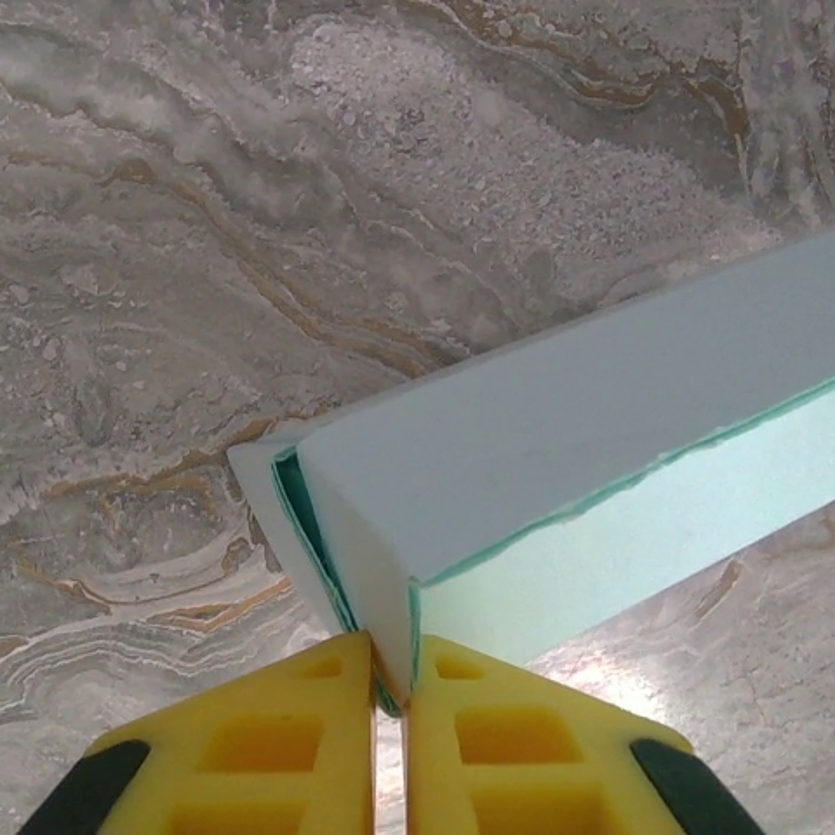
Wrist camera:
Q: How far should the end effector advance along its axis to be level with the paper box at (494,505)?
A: 0.006 m
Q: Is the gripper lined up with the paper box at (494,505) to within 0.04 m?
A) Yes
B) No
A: A)
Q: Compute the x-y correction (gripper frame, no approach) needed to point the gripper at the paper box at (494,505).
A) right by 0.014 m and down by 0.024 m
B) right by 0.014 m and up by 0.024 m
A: B)
